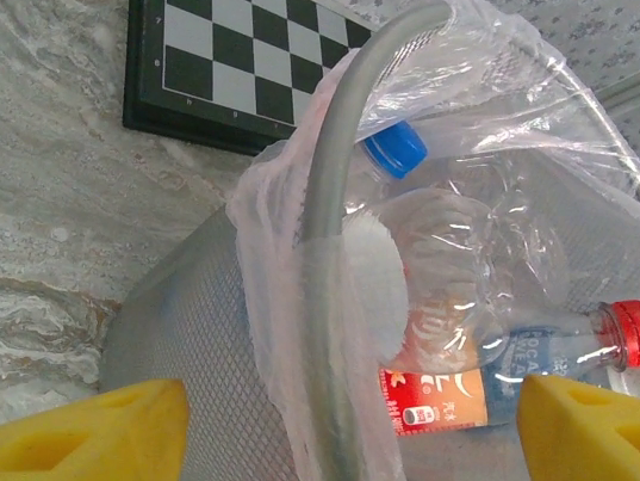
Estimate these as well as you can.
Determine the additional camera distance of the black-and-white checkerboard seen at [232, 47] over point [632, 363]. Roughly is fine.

20 centimetres

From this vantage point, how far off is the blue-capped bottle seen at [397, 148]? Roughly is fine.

22 centimetres

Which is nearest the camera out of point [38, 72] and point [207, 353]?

Point [207, 353]

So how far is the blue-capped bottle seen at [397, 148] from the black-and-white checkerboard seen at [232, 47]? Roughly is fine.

25 centimetres

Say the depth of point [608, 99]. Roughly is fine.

81 centimetres

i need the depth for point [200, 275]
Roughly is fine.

19 centimetres

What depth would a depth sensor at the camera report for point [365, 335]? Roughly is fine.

10 centimetres

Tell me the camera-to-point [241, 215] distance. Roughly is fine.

13 centimetres

